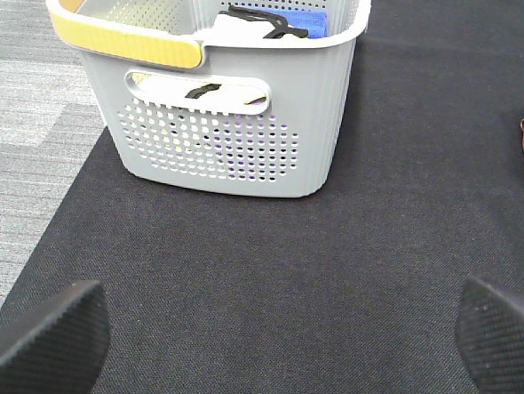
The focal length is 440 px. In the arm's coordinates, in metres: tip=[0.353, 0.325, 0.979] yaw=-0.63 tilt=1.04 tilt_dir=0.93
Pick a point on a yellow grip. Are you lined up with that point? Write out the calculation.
Yellow grip: pixel (124, 40)
Spot straight below the gripper: below the image
Gap right in the image ≈ -0.112 m
Gap up in the image ≈ 0.240 m
Image right, in the arm's axes = (cos(yaw), sin(yaw)) = (cos(-0.63), sin(-0.63)) = (0.808, -0.589)
Image up, in the arm's axes = (-sin(yaw), cos(yaw)) = (0.589, 0.808)
Move = gap right × image right + gap up × image up = -0.112 × (0.808, -0.589) + 0.240 × (0.589, 0.808) = (0.051, 0.260) m
Target = tip + move = (0.353, 0.325) + (0.051, 0.260) = (0.404, 0.585) m
Distance to move = √(0.051² + 0.260²) = 0.265 m
Lined up (within 0.02 m)? 0.265 ≥ 0.02, so no
